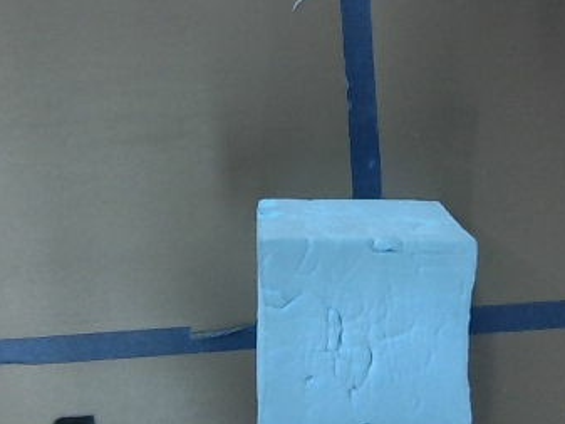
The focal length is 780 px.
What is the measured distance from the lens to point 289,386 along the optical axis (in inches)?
8.47

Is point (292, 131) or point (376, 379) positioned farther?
point (292, 131)

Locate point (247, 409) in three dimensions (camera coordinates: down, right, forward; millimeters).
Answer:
(70, -13, 281)

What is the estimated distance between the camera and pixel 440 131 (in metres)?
0.26

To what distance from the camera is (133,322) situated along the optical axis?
0.899ft

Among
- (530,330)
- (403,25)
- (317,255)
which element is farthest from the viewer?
(530,330)

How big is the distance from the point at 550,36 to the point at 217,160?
0.388 ft

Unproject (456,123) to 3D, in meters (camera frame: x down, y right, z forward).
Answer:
(-0.030, 0.059, 0.261)

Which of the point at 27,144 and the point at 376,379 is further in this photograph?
the point at 27,144

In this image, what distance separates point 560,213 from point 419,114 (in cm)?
5.9

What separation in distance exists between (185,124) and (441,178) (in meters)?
0.09

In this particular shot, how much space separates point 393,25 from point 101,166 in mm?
109

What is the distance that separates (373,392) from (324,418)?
0.01 metres

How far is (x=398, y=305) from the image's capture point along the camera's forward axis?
21.1cm

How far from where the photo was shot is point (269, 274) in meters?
0.21

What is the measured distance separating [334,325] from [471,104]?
0.10 metres

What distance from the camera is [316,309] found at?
0.694 ft

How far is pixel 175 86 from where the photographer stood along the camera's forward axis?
258 millimetres

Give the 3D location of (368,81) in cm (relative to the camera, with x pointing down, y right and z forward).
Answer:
(-4.4, 2.9, 25.8)

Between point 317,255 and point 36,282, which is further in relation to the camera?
point 36,282

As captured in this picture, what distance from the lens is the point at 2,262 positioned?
0.884 ft

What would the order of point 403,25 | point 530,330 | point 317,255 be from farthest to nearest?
point 530,330, point 403,25, point 317,255

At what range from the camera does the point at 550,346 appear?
0.907ft
